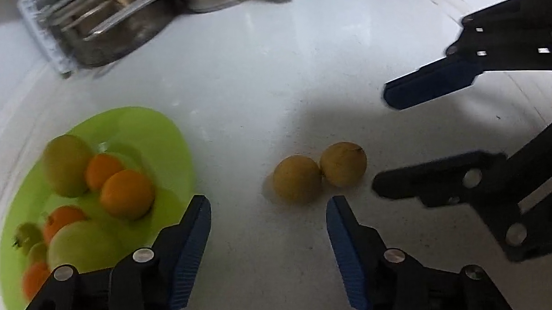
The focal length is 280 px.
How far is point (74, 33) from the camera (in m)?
0.320
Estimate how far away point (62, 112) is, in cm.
31.8
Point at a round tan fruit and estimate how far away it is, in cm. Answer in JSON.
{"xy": [344, 161], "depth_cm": 14.7}
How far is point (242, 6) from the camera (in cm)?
38.2
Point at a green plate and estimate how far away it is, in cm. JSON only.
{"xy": [149, 143], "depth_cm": 20.6}
